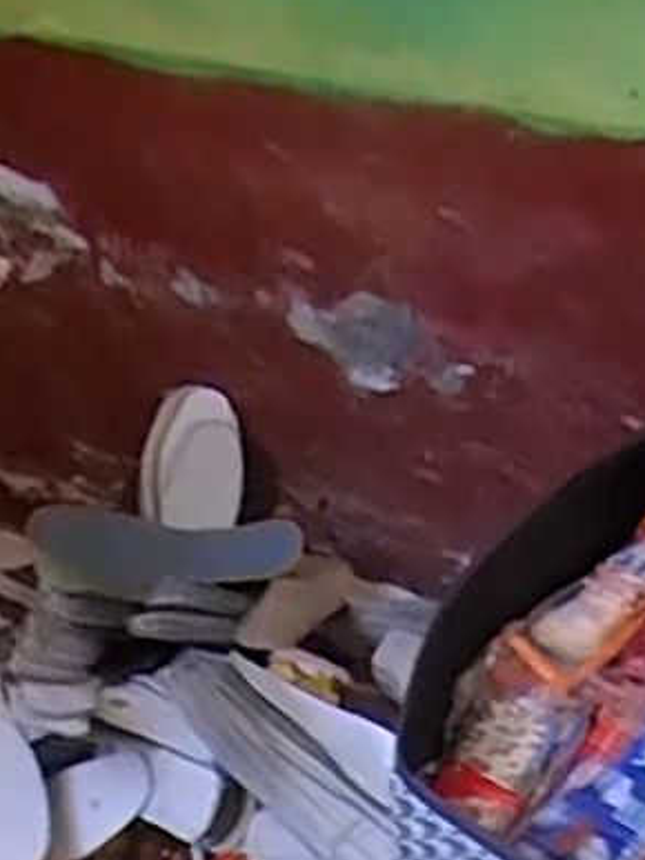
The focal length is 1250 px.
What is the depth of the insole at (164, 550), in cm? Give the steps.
Edge pixels: (26, 535), (301, 554)
Actual size ≈ 26.1 cm
Size in pixels = √((301 - 26)² + (554 - 535)²) = 276 px
Distance = focal length · actual size / size in pixels = 1250 · 26.1 / 276 = 118.2 cm
